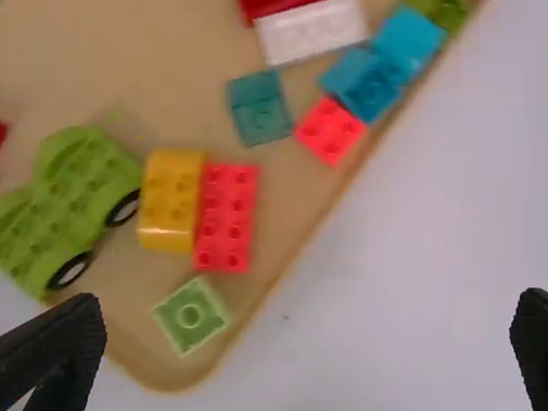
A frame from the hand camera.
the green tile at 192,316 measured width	3.5 cm
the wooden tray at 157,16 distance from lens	28.2 cm
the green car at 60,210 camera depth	24.2 cm
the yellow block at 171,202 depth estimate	24.6 cm
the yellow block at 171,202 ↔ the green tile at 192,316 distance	6.5 cm
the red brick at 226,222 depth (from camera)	25.4 cm
